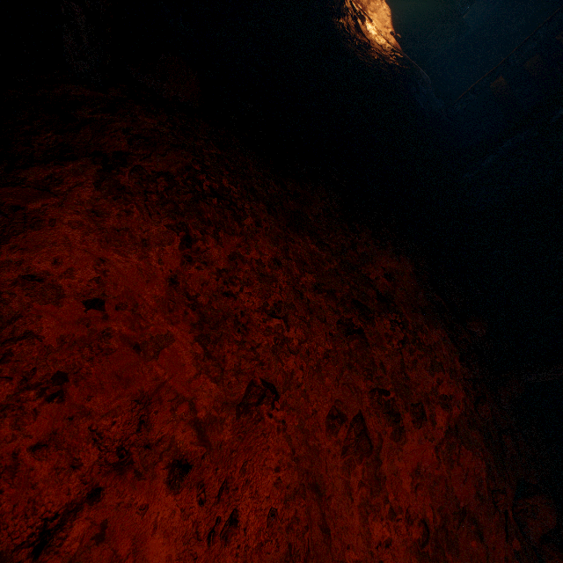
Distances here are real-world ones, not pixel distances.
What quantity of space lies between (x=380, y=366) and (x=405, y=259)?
116 centimetres

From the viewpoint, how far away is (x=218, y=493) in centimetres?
125

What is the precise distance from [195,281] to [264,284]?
41cm

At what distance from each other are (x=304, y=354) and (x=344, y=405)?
15.4 inches

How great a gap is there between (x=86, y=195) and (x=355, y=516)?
217 centimetres

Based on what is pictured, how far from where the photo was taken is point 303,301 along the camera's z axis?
186 cm

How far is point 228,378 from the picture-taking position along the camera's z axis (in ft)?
4.65

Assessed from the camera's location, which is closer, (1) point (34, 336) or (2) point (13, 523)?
(2) point (13, 523)

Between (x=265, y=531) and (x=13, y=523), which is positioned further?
(x=265, y=531)

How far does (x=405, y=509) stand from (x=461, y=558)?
21.1 inches

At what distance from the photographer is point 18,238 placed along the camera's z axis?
1.18 metres

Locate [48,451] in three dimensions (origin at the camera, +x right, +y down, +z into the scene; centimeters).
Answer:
(-85, 62, 103)

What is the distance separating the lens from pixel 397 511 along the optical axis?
1672 mm

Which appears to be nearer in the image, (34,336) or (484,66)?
(34,336)

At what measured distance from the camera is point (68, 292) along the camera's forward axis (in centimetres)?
118

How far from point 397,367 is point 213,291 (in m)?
1.37

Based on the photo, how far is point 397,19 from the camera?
7277mm

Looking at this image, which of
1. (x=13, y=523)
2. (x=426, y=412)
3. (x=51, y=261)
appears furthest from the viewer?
(x=426, y=412)

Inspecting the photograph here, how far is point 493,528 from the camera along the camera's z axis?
6.38 feet

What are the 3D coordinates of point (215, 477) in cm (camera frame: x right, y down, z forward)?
(-30, 88, 127)

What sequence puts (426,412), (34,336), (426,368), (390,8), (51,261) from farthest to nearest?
(390,8), (426,368), (426,412), (51,261), (34,336)

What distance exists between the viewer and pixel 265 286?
66.4 inches

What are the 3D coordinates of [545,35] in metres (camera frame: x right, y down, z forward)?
(4.81, -4.47, 5.12)
